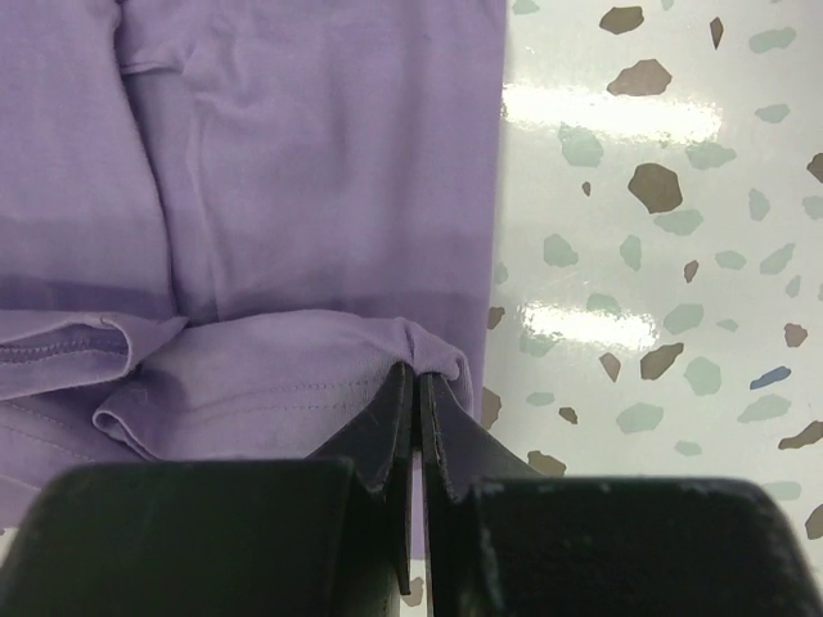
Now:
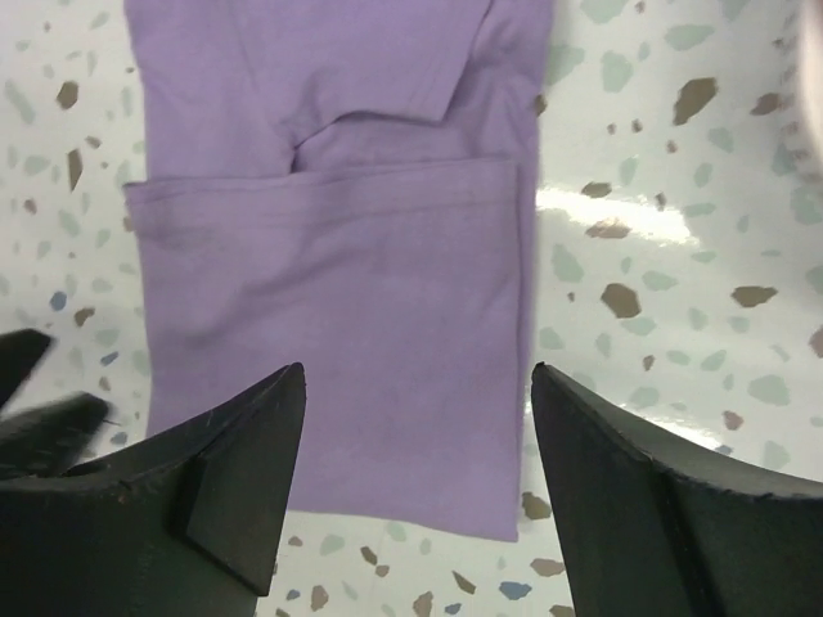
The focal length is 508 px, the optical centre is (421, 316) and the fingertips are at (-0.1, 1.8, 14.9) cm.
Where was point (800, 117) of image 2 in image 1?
out of view
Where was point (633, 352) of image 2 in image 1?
[672, 259]
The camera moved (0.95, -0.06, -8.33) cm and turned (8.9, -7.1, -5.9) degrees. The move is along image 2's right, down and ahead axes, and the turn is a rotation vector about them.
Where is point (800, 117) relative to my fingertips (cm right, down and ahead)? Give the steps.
In image 1: out of view, so can't triangulate
Estimated depth ≈ 22.7 cm
Right of the camera ≈ 17.2 cm
Down from the camera ≈ -9.0 cm
From the fingertips = (right, down, depth) - fingertips = (17.2, -9.0, 22.7) - (-0.1, 1.8, 14.9) = (17.3, -10.8, 7.8) cm
Between the fingers? no
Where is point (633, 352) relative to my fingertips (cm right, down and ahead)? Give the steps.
In image 1: (672, 259)
Lens distortion: small
With the camera's turn undone = (672, 259) rotated by (-8.9, 7.1, 5.9) degrees = (756, 368)
Shift in x = 756 - 633 = 123 px
Pixels from centre = 756 - 421 = 335 px
Depth = (focal length · move right - pixels from centre · move ahead) / shift = (508 · 0.95 - 335 · (-8.33)) / 123 = (482.6 - (-2790.55)) / 123 = 3273.15 / 123 = 26.6 cm
Right of the camera = (x - centre x) · depth / focal length = (633 - 421) · 26.6 / 508 = 11.1 cm
Down from the camera = (y - centre y) · depth / focal length = (352 - 316) · 26.6 / 508 = 1.9 cm
From the fingertips = (right, down, depth) - fingertips = (11.1, 1.9, 26.6) - (-0.1, 1.8, 14.9) = (11.2, 0.1, 11.7) cm
Between the fingers? no
